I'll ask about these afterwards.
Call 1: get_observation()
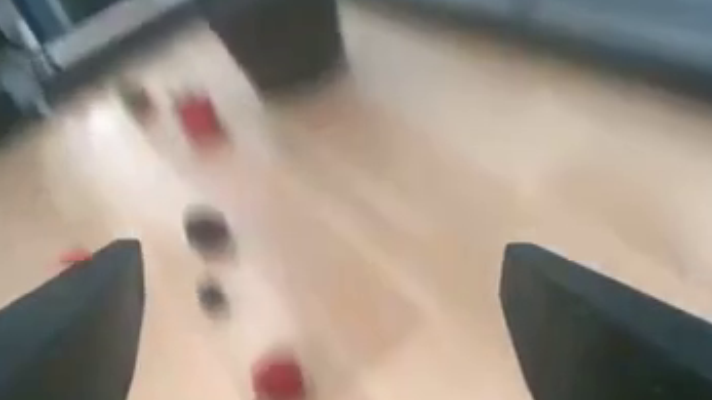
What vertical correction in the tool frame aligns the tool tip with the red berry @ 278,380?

Just 148 millimetres down.

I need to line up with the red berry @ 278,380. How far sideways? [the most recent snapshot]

Approximately 9 millimetres left.

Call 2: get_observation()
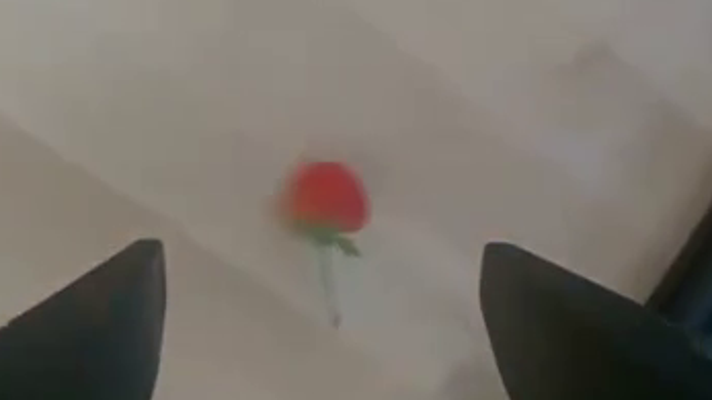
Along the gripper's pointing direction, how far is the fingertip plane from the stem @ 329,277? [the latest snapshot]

109 millimetres more.

